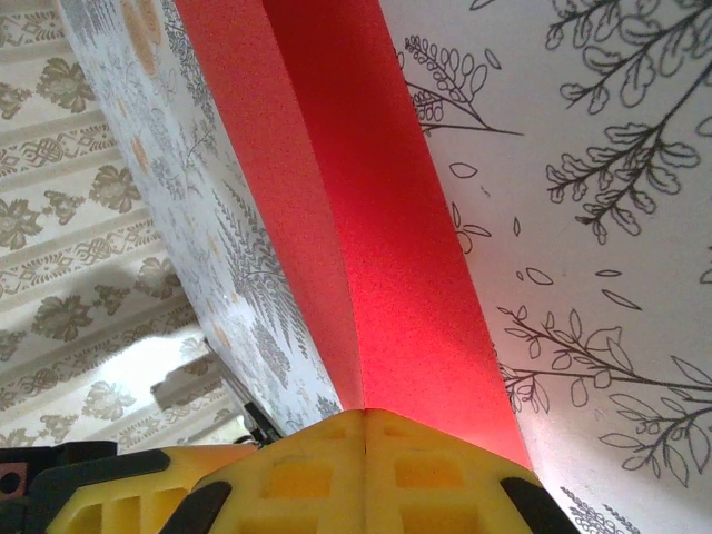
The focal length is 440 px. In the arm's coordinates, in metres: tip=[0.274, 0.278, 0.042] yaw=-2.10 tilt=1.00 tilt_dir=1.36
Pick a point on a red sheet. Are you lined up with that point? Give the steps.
Red sheet: pixel (303, 75)
Where the gripper would land, going straight down: (433, 386)
Error right in the image ≈ -0.043 m
Error up in the image ≈ 0.060 m
Image right, in the arm's axes = (cos(yaw), sin(yaw)) = (cos(-2.10), sin(-2.10)) = (-0.505, -0.863)
Image up, in the arm's axes = (-sin(yaw), cos(yaw)) = (0.863, -0.505)
Move = error right × image right + error up × image up = -0.043 × (-0.505, -0.863) + 0.060 × (0.863, -0.505) = (0.073, 0.007) m
Target = tip + move = (0.274, 0.278) + (0.073, 0.007) = (0.347, 0.285) m
Distance to move = √(0.073² + 0.007²) = 0.073 m
Lined up (within 0.02 m)? 0.073 ≥ 0.02, so no
